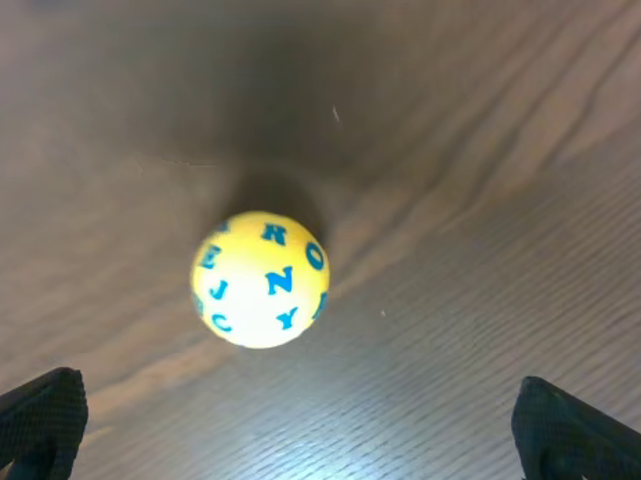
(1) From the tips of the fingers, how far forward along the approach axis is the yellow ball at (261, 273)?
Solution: Roughly 3.8 inches.
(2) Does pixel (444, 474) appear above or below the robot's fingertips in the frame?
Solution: Below.
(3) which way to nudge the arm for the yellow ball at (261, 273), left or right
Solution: Left.
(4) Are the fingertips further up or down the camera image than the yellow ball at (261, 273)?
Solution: Down.
